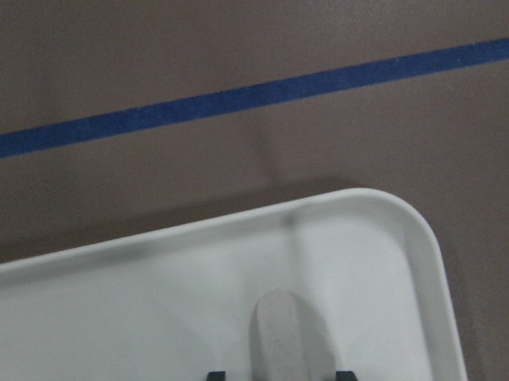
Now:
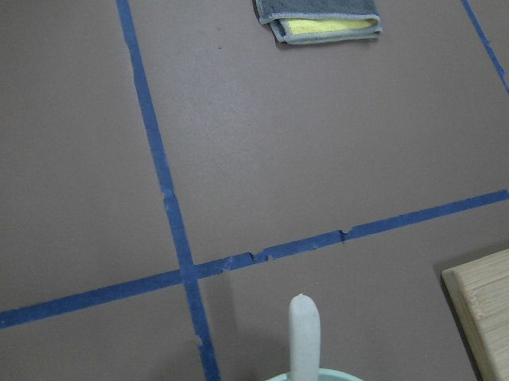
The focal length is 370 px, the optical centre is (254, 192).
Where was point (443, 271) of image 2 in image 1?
out of view
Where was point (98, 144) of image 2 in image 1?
out of view
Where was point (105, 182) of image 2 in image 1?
out of view
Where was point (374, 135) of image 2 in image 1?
out of view
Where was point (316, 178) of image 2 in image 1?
out of view
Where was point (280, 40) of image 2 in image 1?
out of view
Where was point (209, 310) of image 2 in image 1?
out of view
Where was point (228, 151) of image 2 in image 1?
out of view
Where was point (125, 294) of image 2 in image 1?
out of view
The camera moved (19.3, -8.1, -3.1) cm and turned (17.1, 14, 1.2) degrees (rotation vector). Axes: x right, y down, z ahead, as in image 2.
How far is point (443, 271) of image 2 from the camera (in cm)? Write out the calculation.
Match in image 1: out of view, so can't triangulate
Estimated depth: about 31.9 cm
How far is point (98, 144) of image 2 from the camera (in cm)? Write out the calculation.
Match in image 1: out of view, so can't triangulate
Estimated depth: about 27.2 cm
